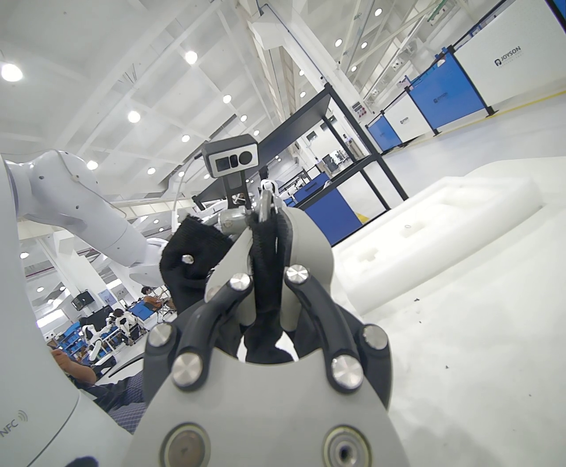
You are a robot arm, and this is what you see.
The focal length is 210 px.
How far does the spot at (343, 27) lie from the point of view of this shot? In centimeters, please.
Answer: 468.6 cm
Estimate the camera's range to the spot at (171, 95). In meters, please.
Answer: 4.399 m
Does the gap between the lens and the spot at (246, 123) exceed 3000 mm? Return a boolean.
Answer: true
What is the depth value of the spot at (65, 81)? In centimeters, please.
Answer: 313.2 cm
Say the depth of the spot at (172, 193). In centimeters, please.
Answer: 643.5 cm
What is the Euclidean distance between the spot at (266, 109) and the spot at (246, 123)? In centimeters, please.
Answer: 73.3 cm
